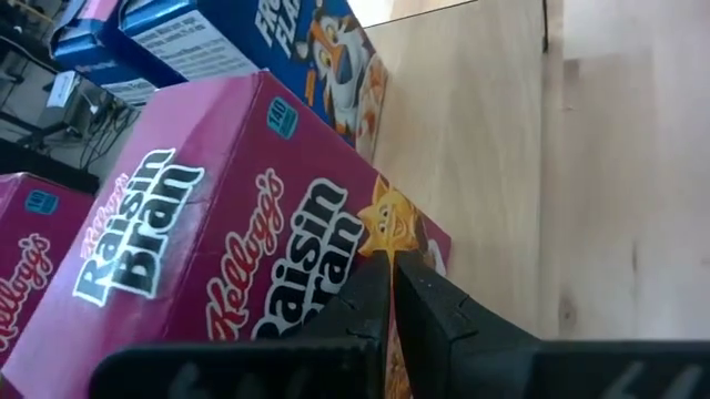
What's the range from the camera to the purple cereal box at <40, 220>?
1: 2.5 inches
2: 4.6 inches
2
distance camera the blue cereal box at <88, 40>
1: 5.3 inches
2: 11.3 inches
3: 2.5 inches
1
